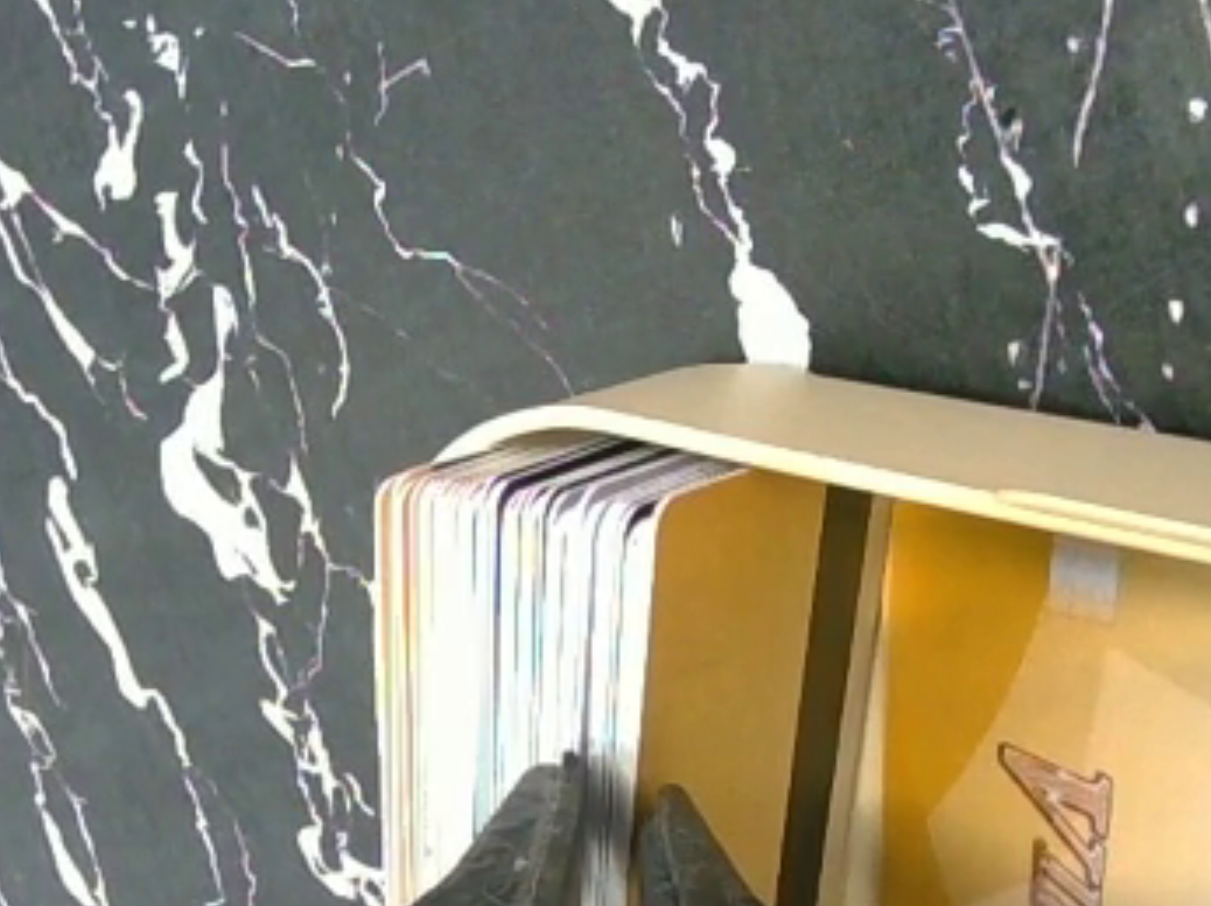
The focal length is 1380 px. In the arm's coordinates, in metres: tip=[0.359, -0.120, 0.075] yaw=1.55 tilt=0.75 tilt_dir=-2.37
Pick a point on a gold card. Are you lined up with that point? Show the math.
Gold card: at (1093, 701)
Spot straight below the gripper: (846, 634)
Error right in the image ≈ 0.039 m
Error up in the image ≈ 0.005 m (as if seen from straight overhead; perspective puts the point's pixel below the landing spot)
Image right, in the arm's axes = (cos(yaw), sin(yaw)) = (cos(1.55), sin(1.55)) = (0.021, 1.000)
Image up, in the arm's axes = (-sin(yaw), cos(yaw)) = (-1.000, 0.021)
Move = error right × image right + error up × image up = 0.039 × (0.021, 1.000) + 0.005 × (-1.000, 0.021) = (-0.004, 0.039) m
New position = tip + move = (0.359, -0.120) + (-0.004, 0.039) = (0.355, -0.081) m
Distance to move = √((-0.004)² + 0.039²) = 0.039 m
Lined up (within 0.02 m)? 0.039 ≥ 0.02, so no
